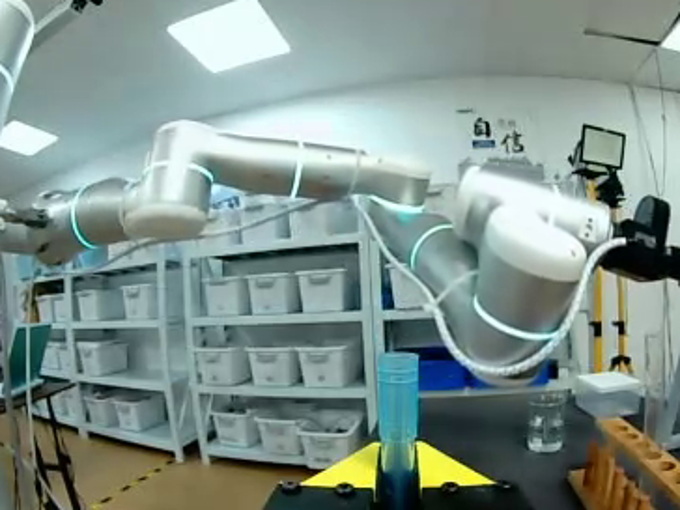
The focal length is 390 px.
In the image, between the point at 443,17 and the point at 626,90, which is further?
the point at 626,90

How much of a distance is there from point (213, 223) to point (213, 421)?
1.359 m

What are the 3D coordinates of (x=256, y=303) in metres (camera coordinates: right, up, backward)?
(-0.500, -0.279, -2.313)

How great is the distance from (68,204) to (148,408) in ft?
8.345

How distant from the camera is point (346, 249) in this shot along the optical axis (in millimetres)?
2436

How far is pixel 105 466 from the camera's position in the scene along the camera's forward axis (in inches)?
81.14

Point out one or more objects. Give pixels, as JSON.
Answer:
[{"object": "bluish test tube", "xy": [398, 400]}]

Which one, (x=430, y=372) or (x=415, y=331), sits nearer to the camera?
(x=430, y=372)

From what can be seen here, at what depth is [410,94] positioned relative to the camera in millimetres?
2712

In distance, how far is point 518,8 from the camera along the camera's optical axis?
5.971ft

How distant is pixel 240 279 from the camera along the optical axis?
2.362 m

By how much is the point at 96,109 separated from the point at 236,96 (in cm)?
126.0

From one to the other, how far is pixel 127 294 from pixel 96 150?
6.439 feet

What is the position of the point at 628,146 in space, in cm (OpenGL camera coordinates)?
(204.7, 87.7, -224.2)

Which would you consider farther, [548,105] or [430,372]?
[548,105]

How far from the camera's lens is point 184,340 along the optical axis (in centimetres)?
277.5

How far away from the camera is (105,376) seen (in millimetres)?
2575

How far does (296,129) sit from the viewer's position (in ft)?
9.547
